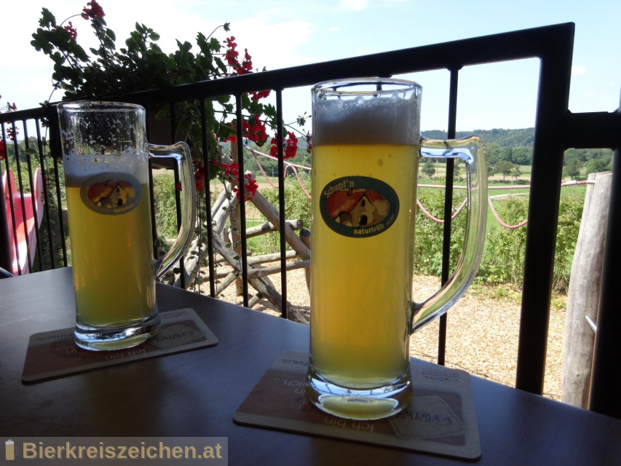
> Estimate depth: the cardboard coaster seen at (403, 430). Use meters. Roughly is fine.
0.30m.
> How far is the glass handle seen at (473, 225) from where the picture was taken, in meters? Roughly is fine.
0.32m.
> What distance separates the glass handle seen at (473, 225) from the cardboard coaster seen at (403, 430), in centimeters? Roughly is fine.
12cm.
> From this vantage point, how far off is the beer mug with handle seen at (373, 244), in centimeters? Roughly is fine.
30cm.
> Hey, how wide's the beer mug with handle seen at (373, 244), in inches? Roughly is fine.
4in.
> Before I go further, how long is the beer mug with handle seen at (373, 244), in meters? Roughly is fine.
0.18m.
